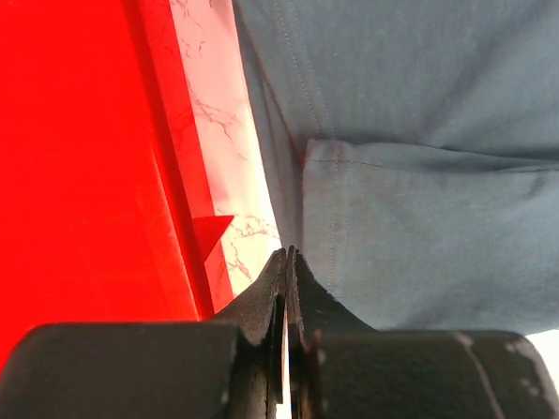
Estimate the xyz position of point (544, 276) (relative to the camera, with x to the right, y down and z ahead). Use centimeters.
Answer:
(13.9, 3.5, 18.7)

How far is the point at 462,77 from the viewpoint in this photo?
0.522 feet

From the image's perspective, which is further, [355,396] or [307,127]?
[307,127]

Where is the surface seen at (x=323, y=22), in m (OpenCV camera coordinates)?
(0.019, -0.083, 0.161)

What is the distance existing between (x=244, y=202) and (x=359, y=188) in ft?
0.203

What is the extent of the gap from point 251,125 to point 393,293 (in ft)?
0.398

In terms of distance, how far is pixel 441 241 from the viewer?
0.622ft

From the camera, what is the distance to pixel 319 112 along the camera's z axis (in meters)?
0.176

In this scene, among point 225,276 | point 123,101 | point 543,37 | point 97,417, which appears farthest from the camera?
point 225,276

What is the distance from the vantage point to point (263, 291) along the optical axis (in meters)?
0.097

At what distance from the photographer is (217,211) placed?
204mm

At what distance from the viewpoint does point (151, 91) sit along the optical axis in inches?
4.28

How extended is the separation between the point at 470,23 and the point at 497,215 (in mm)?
90

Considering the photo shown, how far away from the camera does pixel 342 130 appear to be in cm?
17.7

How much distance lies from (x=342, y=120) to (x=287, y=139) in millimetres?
29

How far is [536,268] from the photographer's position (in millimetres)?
186

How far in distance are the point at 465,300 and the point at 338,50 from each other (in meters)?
0.149

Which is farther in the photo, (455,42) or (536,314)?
(536,314)

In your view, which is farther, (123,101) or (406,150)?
(406,150)

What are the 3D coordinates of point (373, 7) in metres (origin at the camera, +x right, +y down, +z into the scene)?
(0.040, -0.087, 0.155)

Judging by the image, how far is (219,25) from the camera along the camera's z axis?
16.8 centimetres

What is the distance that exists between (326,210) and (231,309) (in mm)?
116

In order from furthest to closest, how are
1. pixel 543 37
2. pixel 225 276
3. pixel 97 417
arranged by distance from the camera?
pixel 225 276, pixel 543 37, pixel 97 417
